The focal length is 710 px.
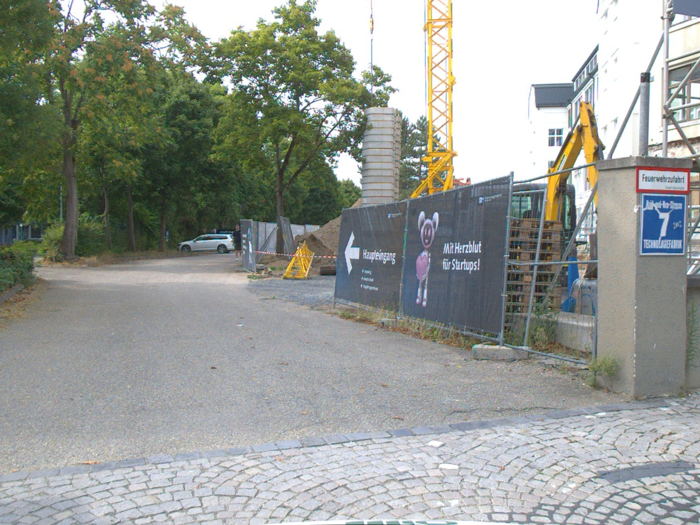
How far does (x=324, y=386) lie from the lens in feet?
22.6

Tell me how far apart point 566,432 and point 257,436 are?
90.3 inches

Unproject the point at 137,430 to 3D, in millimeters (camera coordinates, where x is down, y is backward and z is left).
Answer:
(1219, -5407, 1615)

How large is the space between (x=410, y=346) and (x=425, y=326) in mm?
957

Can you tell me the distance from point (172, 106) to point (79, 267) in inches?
576

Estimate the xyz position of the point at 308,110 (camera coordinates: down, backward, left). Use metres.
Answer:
(-7.22, -35.11, 2.07)

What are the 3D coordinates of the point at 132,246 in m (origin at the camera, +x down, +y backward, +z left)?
(-1.00, -45.66, 13.97)

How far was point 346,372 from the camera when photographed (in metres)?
7.54

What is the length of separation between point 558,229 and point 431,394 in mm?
4829

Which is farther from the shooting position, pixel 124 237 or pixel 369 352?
pixel 124 237

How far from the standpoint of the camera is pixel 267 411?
19.4 ft

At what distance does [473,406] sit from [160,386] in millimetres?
3052

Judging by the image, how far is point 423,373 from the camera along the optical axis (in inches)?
296

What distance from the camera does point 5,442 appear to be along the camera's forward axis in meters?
5.10

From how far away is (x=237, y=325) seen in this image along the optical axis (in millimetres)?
11917

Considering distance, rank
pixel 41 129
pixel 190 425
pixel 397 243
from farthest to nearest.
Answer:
pixel 41 129 > pixel 397 243 > pixel 190 425

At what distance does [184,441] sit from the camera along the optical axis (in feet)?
16.8

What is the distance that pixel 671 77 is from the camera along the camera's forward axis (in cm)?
744

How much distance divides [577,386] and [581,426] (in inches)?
50.8

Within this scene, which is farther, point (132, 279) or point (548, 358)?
point (132, 279)

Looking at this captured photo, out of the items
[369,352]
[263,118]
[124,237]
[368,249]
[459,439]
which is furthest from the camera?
[124,237]

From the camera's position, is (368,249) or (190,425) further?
(368,249)

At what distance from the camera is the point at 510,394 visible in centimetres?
637
